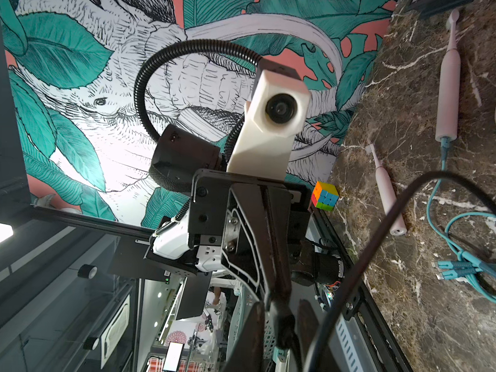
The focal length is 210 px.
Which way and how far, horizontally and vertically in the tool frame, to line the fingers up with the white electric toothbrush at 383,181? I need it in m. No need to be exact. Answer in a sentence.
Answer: It's 0.20 m to the right and 0.08 m down in the gripper's frame.
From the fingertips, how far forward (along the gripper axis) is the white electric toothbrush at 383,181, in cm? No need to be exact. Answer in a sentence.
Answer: Moving straight along its axis, the tool tip reaches the level of the white electric toothbrush at 383,181 after 30 cm.
